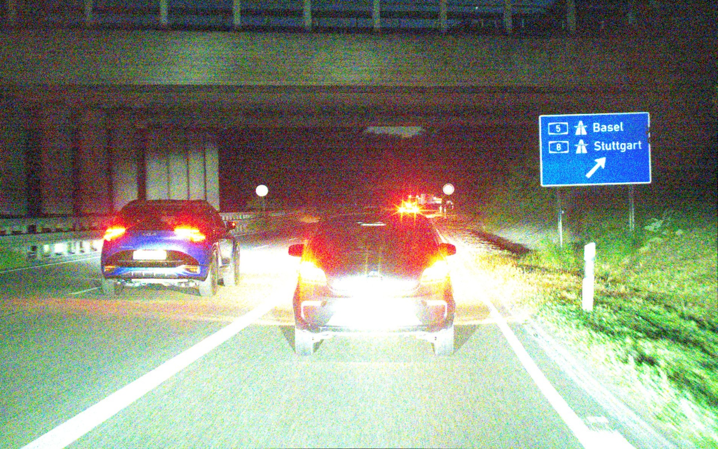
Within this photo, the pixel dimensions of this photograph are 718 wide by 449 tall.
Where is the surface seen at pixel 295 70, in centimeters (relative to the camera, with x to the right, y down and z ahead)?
(-167, -407, 3509)

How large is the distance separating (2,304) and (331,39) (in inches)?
709

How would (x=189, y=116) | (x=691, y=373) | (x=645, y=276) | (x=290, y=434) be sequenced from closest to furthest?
(x=290, y=434) → (x=691, y=373) → (x=645, y=276) → (x=189, y=116)

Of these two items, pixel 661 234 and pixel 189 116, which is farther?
pixel 189 116

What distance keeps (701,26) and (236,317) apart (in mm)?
14037

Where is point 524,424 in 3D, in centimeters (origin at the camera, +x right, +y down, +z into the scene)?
(116, 141, 891)

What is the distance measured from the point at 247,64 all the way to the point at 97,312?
17876 mm

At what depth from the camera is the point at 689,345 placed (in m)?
12.7

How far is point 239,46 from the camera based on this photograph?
1367 inches

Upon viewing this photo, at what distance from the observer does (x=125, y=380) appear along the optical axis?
36.0 feet

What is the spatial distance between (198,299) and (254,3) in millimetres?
16742

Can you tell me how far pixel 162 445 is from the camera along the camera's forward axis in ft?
26.3

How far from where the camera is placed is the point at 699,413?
7.71 metres

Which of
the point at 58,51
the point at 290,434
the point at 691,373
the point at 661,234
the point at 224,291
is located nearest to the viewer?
the point at 290,434

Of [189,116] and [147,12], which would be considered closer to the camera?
[147,12]

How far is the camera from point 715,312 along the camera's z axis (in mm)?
17909

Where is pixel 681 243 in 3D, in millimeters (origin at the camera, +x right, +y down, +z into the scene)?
(7234, 525, 28509)

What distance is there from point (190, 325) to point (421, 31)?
71.9 ft

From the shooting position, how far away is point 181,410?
941 centimetres

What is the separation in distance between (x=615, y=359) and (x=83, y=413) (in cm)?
469

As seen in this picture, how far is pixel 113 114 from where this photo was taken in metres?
46.9

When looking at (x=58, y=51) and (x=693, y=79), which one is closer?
(x=693, y=79)

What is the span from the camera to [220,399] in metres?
10.00
